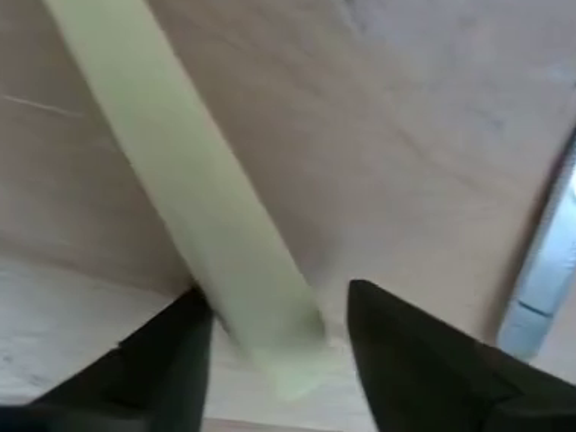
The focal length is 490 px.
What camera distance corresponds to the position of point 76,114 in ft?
0.26

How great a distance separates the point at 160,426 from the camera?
0.07 meters

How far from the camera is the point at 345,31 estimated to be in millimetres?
90

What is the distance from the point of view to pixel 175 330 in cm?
7.9

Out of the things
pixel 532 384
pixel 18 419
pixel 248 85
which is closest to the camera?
pixel 18 419

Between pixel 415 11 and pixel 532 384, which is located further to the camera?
pixel 415 11

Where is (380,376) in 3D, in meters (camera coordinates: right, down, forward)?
(0.016, 0.029, 0.090)

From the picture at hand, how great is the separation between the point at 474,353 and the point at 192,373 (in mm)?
46

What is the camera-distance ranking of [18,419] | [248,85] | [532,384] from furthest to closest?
[248,85] → [532,384] → [18,419]

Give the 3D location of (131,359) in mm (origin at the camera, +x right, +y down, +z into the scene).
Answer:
(-22, 20, 68)

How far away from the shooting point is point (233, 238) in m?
0.09

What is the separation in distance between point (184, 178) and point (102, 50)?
25 mm

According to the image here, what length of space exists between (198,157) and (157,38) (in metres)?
0.02

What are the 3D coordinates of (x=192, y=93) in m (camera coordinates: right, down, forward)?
(-0.016, -0.020, 0.080)

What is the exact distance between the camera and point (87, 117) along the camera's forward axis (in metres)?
0.08

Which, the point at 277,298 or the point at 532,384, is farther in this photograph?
the point at 277,298

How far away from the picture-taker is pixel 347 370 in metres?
0.13

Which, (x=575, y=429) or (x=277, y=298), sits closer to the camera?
(x=575, y=429)

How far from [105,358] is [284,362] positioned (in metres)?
0.04

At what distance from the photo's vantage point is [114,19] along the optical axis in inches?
2.86

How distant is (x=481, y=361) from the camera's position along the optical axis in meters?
0.07

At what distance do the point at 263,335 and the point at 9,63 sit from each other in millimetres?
65

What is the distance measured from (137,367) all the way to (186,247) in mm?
27
